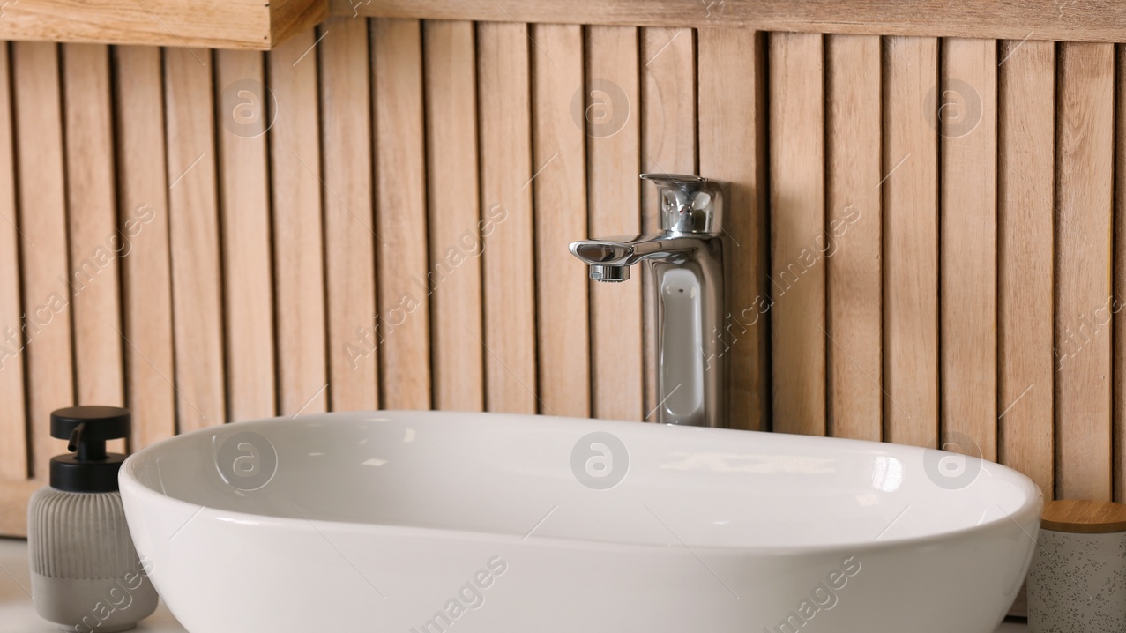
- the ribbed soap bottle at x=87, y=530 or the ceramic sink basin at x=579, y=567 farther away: The ribbed soap bottle
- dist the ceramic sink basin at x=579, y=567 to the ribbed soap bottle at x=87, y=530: 0.4 m
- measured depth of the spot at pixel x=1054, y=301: 1.5 m
